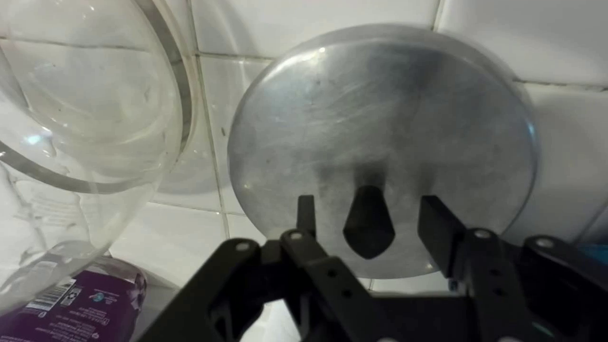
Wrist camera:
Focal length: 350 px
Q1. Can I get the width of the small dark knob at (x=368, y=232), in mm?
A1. ~23 mm

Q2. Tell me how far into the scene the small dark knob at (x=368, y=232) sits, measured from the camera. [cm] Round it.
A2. ~15 cm

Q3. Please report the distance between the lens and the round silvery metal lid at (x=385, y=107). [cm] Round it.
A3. ~15 cm

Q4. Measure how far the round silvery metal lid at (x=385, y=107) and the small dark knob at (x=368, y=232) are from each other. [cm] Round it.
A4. ~6 cm

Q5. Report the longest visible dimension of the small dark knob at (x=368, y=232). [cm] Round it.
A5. ~3 cm

